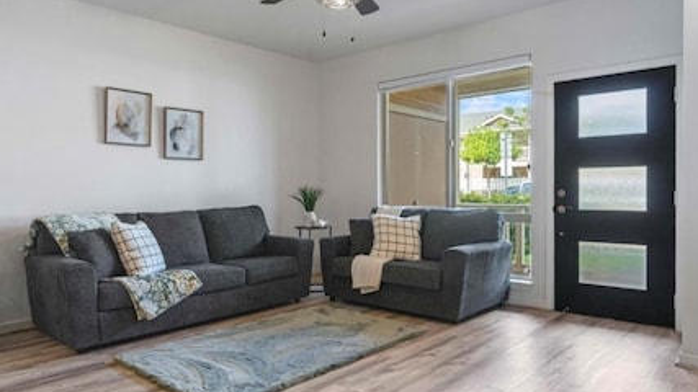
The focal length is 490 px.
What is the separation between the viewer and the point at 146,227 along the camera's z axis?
3956 millimetres

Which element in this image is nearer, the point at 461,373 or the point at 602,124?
the point at 461,373

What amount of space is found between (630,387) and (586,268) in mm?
1647

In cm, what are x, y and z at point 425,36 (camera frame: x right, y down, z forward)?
(80, -166, 506)

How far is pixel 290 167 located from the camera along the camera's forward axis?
5.88 metres

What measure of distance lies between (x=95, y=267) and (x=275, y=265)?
56.2 inches

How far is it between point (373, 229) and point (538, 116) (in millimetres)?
1802

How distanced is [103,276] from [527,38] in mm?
3994

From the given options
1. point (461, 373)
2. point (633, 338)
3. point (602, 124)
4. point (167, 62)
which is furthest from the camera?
point (167, 62)

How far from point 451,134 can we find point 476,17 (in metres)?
1.15

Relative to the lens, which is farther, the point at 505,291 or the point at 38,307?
the point at 505,291

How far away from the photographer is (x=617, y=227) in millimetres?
3867

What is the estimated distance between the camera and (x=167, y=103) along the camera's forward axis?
478cm

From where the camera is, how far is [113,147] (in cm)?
444

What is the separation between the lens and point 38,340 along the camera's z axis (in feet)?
11.8

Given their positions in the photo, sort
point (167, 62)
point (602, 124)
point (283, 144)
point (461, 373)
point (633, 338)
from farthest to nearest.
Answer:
point (283, 144)
point (167, 62)
point (602, 124)
point (633, 338)
point (461, 373)

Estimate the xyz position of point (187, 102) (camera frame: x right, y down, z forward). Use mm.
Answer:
(-1605, -935, 4920)

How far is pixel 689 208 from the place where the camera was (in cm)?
283

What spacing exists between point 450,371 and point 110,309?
2271 millimetres

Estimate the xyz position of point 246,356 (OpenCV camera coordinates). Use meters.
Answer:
(-0.64, 1.00, 3.05)

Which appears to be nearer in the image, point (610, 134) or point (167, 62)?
point (610, 134)

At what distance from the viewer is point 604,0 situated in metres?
3.90

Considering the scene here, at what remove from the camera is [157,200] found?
186 inches
